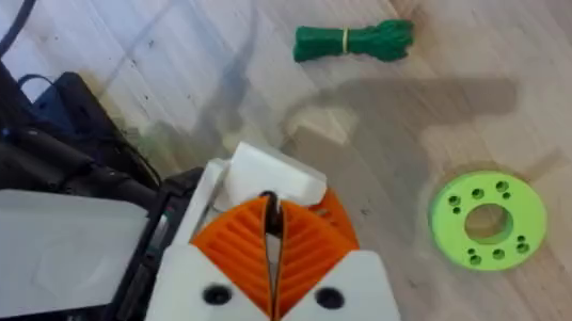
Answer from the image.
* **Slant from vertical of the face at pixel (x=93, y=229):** 25°
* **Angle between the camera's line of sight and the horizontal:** 75°
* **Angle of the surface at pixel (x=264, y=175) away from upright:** 87°
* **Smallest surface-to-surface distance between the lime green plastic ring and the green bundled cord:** 11.1 cm
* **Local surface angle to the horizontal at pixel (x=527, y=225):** 2°
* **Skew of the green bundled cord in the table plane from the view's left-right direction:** 1°
